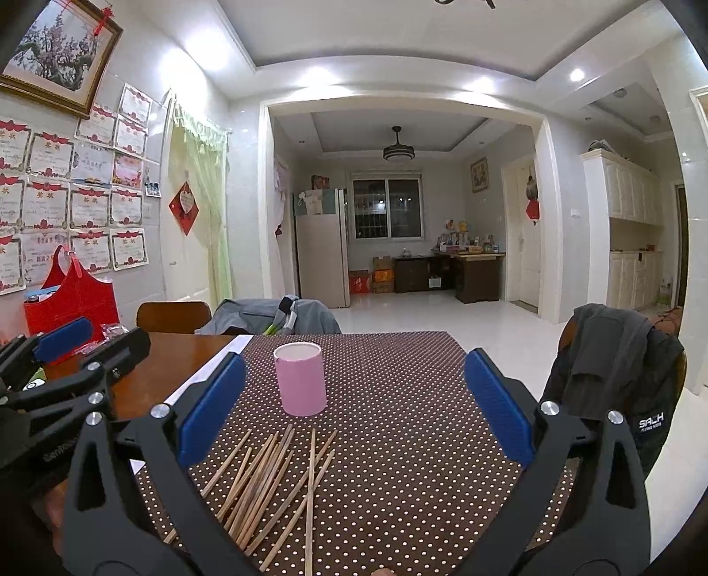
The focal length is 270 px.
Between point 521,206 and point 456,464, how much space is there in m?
3.894

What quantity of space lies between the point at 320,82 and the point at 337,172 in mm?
2648

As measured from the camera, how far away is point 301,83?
209.0cm

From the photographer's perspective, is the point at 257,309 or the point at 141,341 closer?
the point at 141,341

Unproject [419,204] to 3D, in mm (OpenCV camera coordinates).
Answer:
(1221, -1289, 4866)

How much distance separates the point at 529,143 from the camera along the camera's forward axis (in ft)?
8.541

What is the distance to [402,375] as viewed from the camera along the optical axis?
1.813 feet

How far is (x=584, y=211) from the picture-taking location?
88.19 inches

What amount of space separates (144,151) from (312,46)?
155.3 centimetres

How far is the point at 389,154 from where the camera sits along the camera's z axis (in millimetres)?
3533

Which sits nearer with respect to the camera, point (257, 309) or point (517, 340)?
point (257, 309)

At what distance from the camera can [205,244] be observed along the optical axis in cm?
213.6

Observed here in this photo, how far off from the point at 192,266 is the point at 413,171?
13.624 feet

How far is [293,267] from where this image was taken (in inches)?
144.81

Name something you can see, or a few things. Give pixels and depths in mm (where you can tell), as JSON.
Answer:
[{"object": "red bag", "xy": [73, 294]}, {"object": "upright pink cylindrical cup", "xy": [300, 378], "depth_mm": 406}, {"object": "brown dotted tablecloth", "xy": [420, 421], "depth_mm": 385}]

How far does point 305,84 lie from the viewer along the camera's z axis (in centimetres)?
212.5

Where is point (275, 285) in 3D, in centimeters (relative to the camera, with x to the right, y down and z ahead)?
(-76.6, 10.3, 264.8)

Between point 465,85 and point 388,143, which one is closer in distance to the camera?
point 465,85
